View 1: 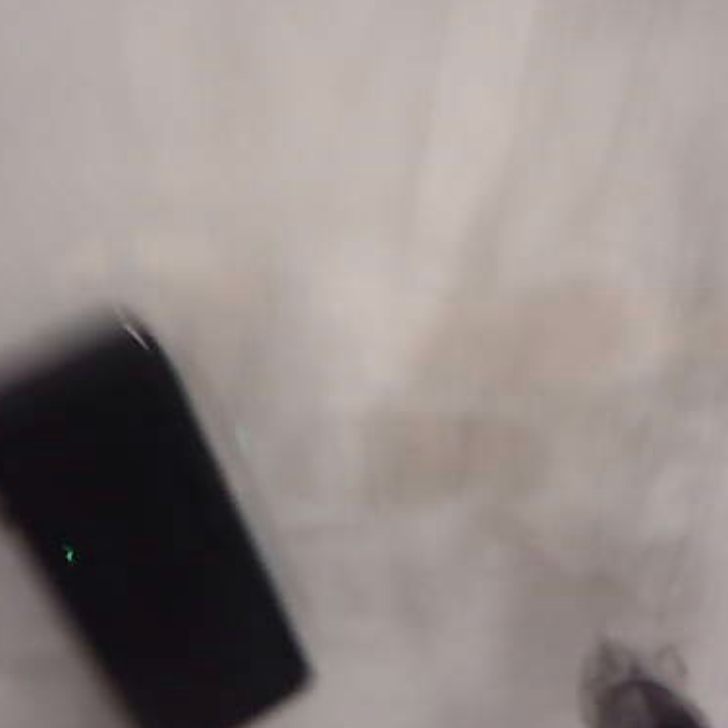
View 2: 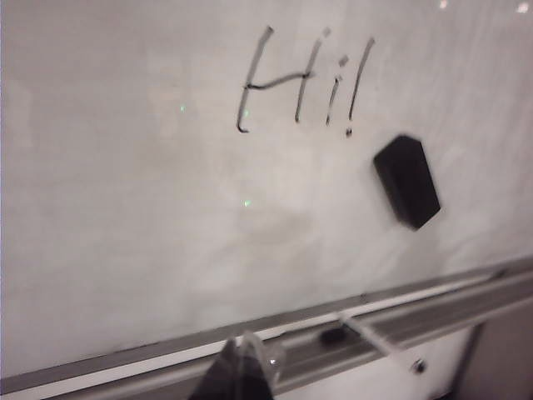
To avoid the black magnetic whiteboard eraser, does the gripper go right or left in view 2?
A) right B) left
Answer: B) left
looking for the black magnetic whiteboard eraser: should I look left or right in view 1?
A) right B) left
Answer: B) left
